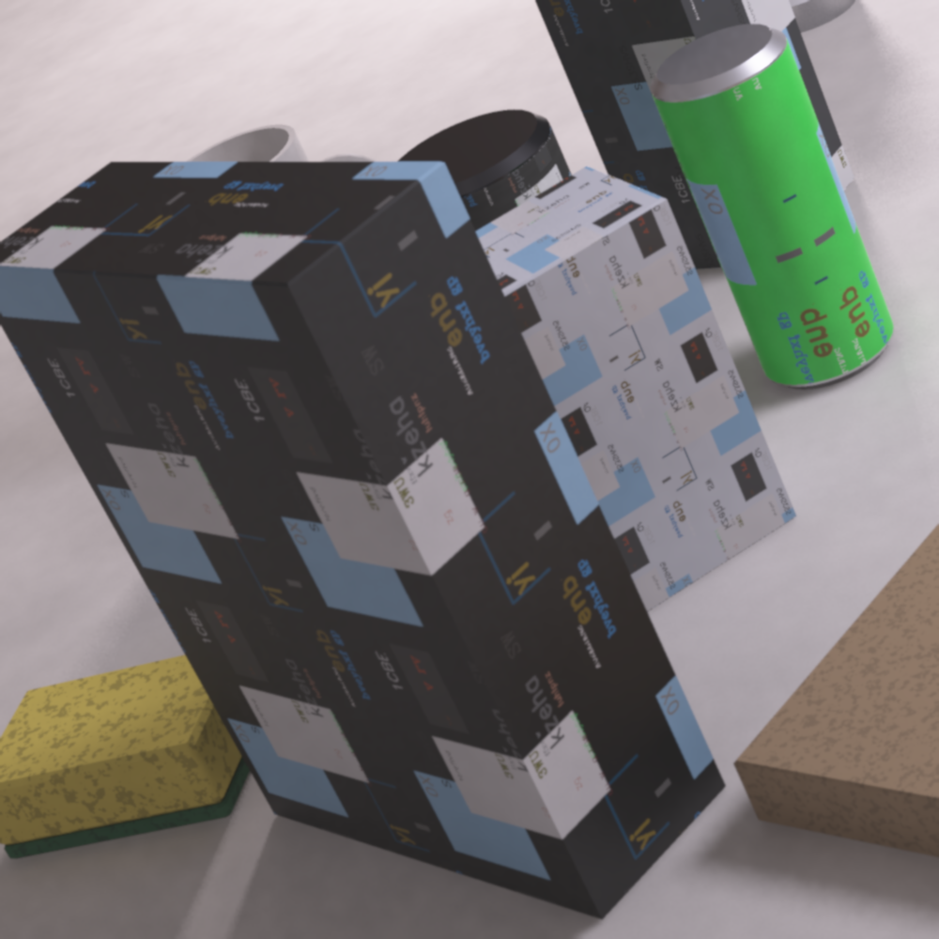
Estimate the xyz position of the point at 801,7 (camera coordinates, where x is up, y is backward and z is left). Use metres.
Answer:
(0.235, -1.284, -0.169)

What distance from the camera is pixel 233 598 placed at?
786 millimetres

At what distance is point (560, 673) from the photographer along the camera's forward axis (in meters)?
0.73

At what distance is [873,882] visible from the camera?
71.5cm

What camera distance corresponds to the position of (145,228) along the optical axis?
0.73 metres

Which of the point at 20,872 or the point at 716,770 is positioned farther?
the point at 20,872

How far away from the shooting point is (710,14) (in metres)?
1.03

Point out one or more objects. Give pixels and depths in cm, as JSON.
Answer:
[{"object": "sponge", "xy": [115, 760], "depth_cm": 87.7}]

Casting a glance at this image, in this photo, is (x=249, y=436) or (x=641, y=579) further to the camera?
(x=641, y=579)

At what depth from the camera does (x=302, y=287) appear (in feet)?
2.14

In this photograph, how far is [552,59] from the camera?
55.46 inches

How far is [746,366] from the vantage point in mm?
1008

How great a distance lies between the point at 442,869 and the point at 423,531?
159 mm

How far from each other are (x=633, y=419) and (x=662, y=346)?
1.05 inches

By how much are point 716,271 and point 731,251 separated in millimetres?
148

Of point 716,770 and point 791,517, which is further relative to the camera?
point 791,517

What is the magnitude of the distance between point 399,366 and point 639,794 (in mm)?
162

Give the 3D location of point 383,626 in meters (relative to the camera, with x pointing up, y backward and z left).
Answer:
(-0.045, -0.729, 0.025)
